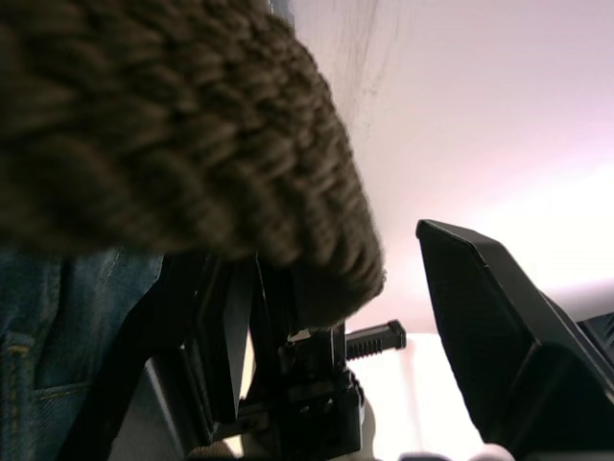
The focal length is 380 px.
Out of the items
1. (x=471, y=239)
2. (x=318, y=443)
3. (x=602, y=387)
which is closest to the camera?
(x=602, y=387)

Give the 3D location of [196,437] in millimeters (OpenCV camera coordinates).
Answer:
(-20, 38, 67)

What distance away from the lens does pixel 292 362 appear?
0.428 ft

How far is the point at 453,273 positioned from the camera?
8.1 cm

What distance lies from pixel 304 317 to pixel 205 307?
43 mm

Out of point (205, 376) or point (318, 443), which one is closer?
point (205, 376)

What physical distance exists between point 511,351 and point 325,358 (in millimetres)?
80

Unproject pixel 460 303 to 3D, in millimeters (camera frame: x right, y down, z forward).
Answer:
(32, 15, 77)

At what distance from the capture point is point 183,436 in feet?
0.212

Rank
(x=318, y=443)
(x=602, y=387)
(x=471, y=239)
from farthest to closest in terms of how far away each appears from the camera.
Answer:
(x=318, y=443), (x=471, y=239), (x=602, y=387)

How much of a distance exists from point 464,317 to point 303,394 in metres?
0.075

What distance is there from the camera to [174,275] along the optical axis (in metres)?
0.069

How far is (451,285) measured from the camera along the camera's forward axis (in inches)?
3.22

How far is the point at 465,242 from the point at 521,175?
85.8cm

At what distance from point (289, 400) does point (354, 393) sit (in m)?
0.024

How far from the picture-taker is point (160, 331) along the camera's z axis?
0.059 metres

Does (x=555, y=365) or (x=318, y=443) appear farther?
(x=318, y=443)

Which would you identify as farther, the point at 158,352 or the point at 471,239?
the point at 471,239

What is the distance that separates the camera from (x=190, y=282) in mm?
67

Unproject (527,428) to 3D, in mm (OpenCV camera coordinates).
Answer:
(37, 33, 61)

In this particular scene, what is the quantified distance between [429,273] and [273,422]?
77 millimetres

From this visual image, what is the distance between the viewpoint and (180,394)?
0.060 metres

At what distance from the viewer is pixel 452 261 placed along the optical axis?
8.2 centimetres
